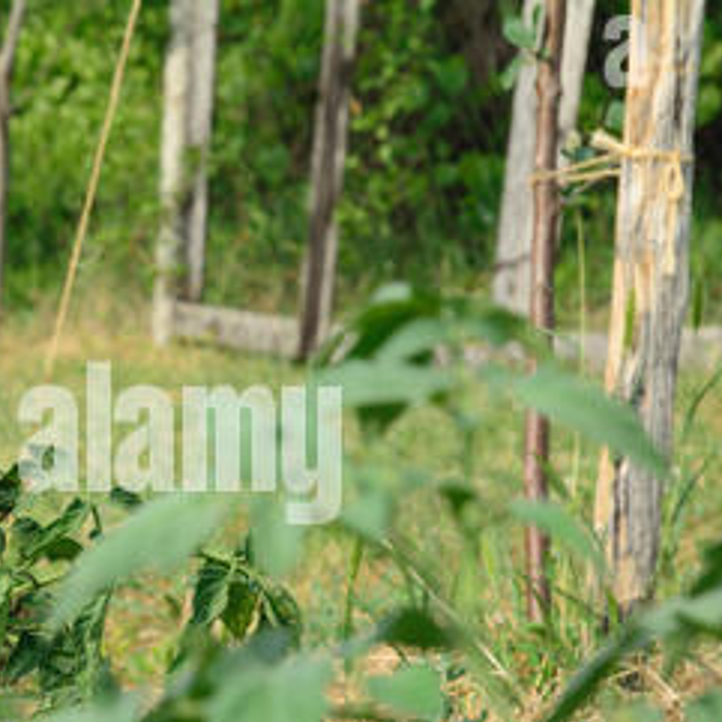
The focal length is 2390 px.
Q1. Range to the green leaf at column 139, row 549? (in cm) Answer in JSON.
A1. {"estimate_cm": 107.6}

